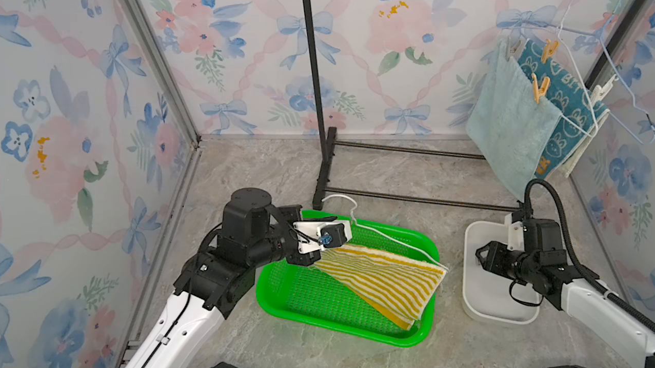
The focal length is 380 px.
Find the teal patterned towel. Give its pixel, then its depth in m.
(550, 74), 0.853 m
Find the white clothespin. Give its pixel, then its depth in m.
(599, 91), 0.750 m
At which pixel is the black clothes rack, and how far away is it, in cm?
(323, 148), 110.4 cm
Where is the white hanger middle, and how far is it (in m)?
(579, 73), 0.702 m
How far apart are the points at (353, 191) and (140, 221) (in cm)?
55.8
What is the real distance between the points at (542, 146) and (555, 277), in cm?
30.3
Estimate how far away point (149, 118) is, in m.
1.028
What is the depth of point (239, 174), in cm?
114.6
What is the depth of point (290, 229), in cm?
61.7
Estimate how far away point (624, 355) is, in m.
0.499
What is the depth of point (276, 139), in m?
1.233
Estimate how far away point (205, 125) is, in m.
1.239
